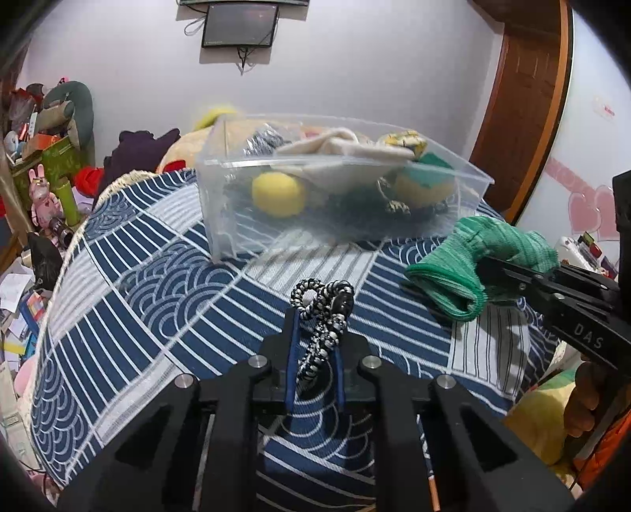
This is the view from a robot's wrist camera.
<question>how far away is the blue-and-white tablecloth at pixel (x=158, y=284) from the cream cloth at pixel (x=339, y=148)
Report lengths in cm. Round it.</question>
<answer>Roughly 16 centimetres in a straight line.</answer>
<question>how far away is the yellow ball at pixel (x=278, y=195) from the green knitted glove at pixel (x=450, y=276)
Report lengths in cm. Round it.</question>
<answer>Roughly 12 centimetres in a straight line.</answer>
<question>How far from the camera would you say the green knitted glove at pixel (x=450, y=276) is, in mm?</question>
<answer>Roughly 137 millimetres.</answer>
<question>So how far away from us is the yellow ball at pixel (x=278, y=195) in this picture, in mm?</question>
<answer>It's about 144 millimetres away.</answer>
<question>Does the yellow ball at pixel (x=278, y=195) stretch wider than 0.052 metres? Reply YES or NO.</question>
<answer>NO</answer>
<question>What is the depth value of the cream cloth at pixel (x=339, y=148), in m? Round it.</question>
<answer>0.15 metres from the camera.</answer>
